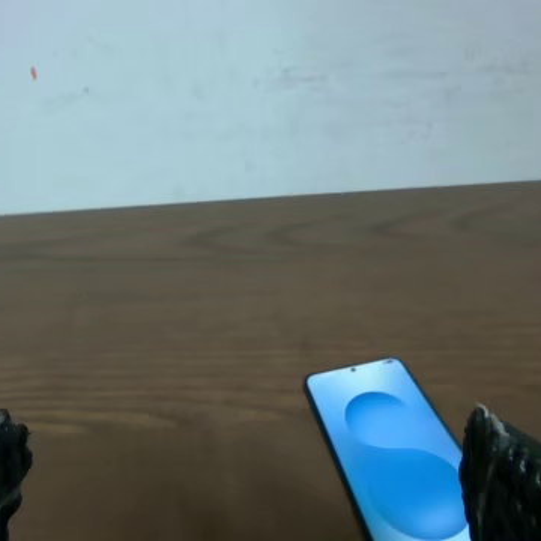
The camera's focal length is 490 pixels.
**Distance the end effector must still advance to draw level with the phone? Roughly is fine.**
14 cm or so.

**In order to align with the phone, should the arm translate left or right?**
It's right for the phone.

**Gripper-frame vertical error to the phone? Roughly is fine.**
You need 15 cm down.

